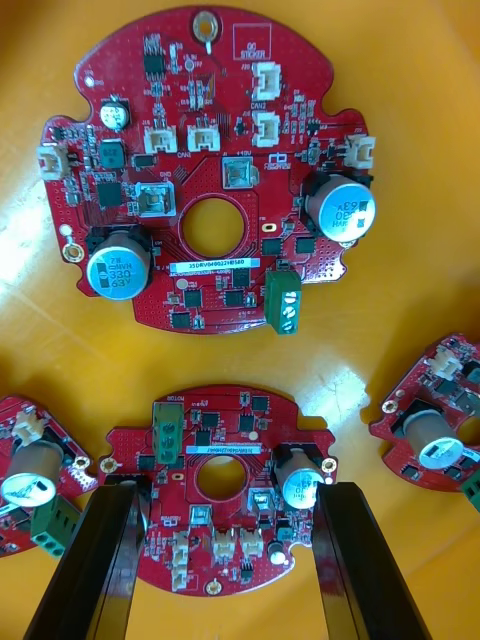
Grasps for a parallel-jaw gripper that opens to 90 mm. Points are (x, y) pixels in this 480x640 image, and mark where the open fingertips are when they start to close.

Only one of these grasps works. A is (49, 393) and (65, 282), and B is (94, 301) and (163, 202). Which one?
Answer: B

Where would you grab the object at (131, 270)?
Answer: [[48, 228], [184, 280]]

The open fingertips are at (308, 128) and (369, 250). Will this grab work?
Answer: Yes

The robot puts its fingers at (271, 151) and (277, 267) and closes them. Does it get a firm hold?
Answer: No

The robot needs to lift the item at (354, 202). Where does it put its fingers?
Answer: [[328, 139], [334, 255]]

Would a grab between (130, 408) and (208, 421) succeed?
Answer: Yes

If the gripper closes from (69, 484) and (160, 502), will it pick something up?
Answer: No

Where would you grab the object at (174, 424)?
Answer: [[120, 421], [213, 431]]

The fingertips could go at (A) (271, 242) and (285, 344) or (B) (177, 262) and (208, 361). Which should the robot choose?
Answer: A

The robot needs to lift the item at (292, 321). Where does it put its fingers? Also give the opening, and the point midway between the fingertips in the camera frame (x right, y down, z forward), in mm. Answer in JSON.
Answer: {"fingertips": [[231, 297], [325, 296]], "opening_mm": 31, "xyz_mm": [16, -4, 126]}

